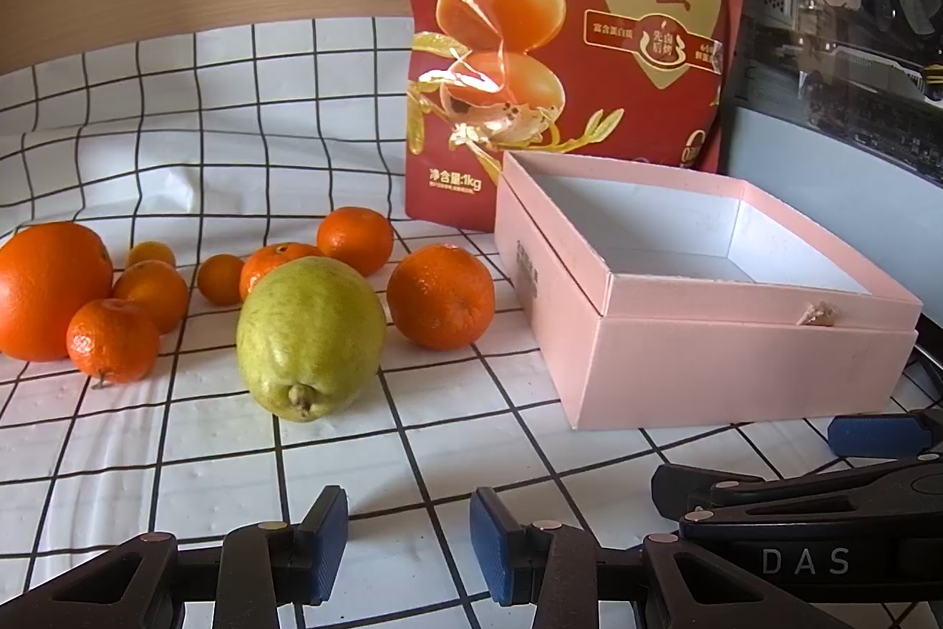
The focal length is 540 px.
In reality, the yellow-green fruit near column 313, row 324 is 0.06 m wide.
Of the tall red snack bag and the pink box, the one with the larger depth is the tall red snack bag.
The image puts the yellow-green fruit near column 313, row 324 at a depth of 0.18 m.
